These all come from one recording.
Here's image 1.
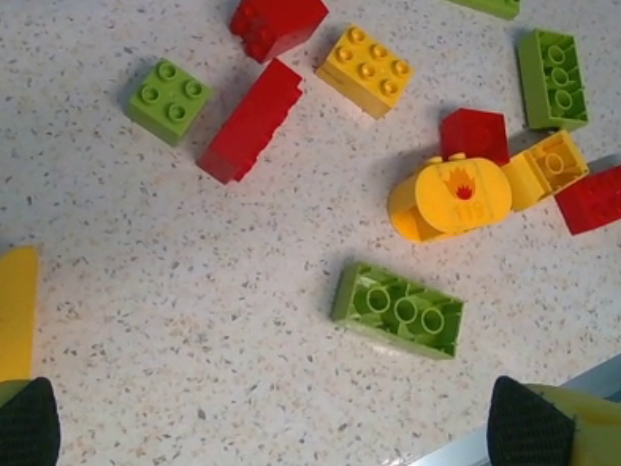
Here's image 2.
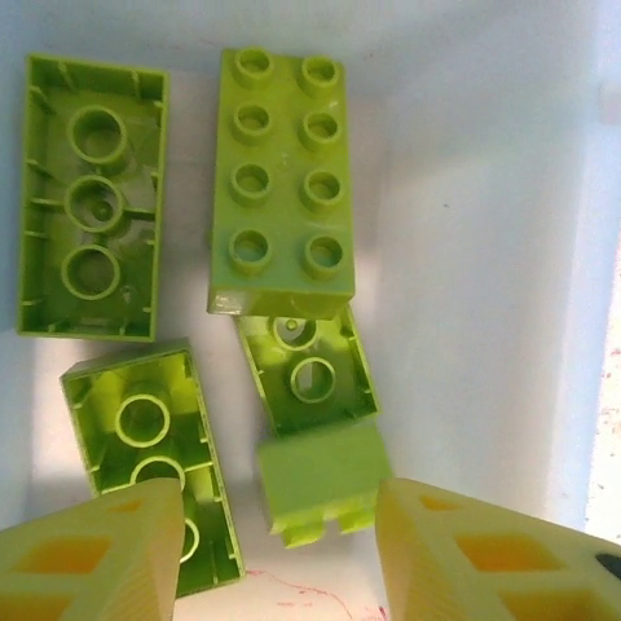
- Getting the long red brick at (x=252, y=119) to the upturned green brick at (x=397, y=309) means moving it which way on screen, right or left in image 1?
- Right
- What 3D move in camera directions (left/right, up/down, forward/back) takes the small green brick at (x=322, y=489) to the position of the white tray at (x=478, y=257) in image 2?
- Right 30 millimetres; up 54 millimetres; back 21 millimetres
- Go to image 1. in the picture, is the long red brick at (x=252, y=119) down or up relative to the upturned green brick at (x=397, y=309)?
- Up
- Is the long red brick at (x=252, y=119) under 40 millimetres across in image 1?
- Yes
